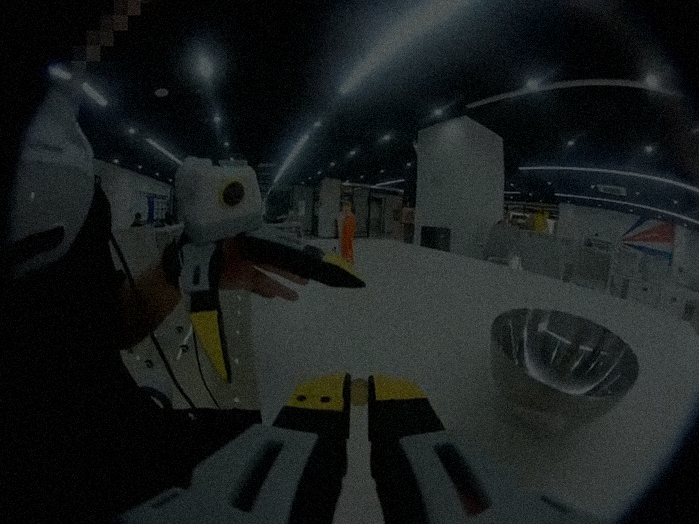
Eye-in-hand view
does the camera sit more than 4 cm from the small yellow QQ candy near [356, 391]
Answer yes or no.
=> yes
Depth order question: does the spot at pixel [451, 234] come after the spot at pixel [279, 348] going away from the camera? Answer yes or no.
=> yes
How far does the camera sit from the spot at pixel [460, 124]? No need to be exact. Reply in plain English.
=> The spot at pixel [460, 124] sits 263 cm from the camera.
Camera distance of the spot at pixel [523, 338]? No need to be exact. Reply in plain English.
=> The distance from the camera to the spot at pixel [523, 338] is 23 cm.
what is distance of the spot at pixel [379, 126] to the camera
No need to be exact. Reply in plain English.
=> The distance between the camera and the spot at pixel [379, 126] comes out to 364 cm.
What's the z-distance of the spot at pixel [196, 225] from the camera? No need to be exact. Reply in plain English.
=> The spot at pixel [196, 225] appears at a camera distance of 16 cm.
